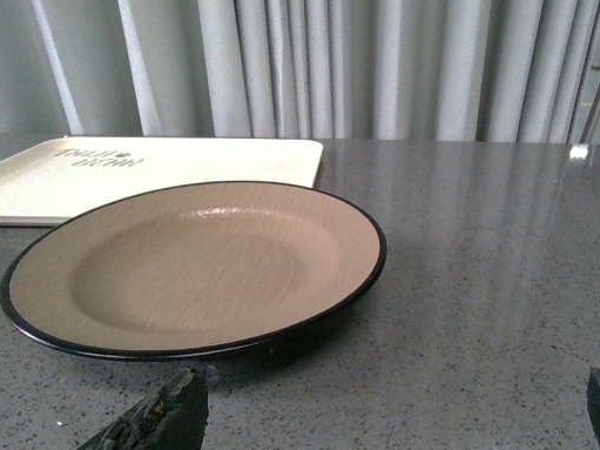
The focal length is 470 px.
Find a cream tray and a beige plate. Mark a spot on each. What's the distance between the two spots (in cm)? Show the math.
Cream tray: pixel (150, 169), depth ≈ 56.9 cm
Beige plate: pixel (197, 264), depth ≈ 33.1 cm
Offset in the image plane ≈ 18.2 cm
Depth offset = 56.9 − 33.1 = 23.8 cm
Straight-line distance = √(offset in the image plane² + depth offset²) = √(18.2² + 23.8²) = 30.0 cm
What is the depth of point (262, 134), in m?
0.71
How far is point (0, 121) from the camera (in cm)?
73.1
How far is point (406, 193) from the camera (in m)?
0.52
